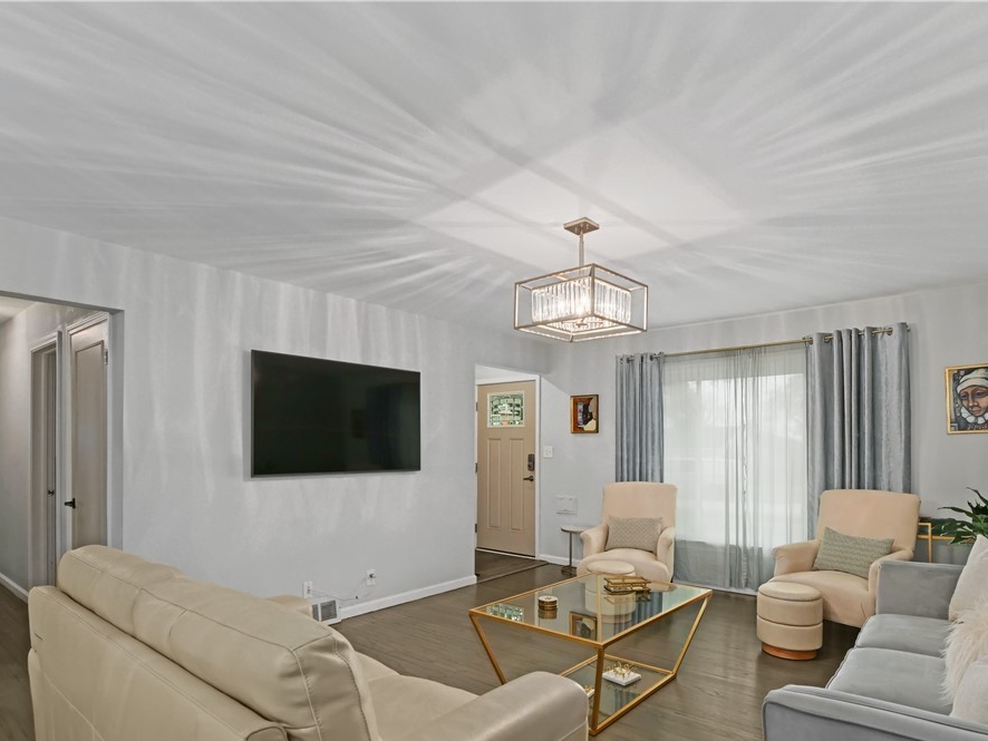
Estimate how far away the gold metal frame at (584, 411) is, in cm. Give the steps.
Edges: (584, 394), (584, 434)
True size ≈ 41.8 cm
Size in the image = 434 - 394 = 40 px
Focal length ≈ 530 px
Distance from the camera = focal length * true size / size in the image = 530 * 41.8 / 40 = 553.9 cm
